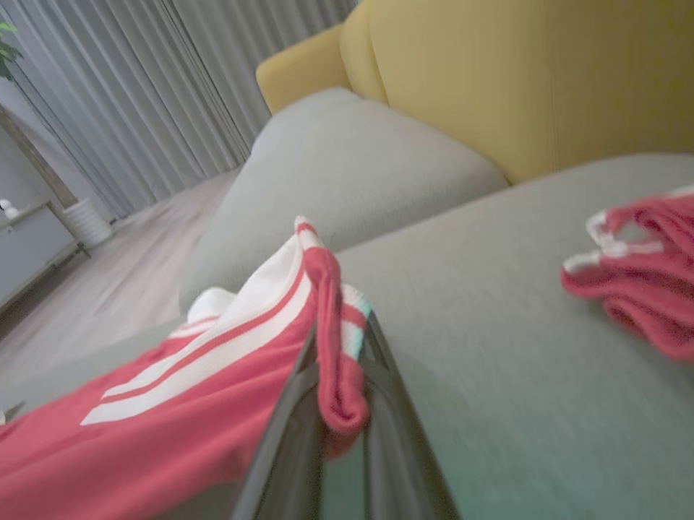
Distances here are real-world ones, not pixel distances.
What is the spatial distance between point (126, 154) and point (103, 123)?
11.99 inches

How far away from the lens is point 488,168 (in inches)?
21.31

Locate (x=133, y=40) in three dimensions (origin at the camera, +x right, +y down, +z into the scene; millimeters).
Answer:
(-1752, -1806, 2977)

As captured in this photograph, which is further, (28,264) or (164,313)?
(28,264)

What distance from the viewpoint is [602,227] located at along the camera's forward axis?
7.85 inches

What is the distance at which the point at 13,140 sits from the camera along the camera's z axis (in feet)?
9.04

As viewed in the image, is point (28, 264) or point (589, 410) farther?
point (28, 264)

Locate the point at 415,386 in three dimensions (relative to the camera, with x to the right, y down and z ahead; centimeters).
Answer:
(3.7, 6.8, 18.7)

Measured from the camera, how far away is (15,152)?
275.8 centimetres

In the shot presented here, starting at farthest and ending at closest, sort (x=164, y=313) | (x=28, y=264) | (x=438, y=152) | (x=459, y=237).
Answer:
(x=28, y=264)
(x=164, y=313)
(x=438, y=152)
(x=459, y=237)

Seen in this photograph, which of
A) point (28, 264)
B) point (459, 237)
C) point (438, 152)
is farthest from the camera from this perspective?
point (28, 264)

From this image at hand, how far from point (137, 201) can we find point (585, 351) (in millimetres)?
4091

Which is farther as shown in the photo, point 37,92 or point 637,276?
point 37,92

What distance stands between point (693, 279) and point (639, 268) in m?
0.02

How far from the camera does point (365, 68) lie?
1621 mm

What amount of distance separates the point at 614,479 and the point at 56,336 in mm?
2057

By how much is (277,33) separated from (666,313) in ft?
11.66

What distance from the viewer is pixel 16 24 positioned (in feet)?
9.29

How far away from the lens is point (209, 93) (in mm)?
3206

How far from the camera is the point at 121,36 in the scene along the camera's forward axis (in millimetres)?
2957

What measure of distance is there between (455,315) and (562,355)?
2.51 inches

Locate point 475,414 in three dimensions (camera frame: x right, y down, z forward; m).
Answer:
(0.061, 0.073, 0.163)

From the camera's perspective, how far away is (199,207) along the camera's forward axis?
2607mm
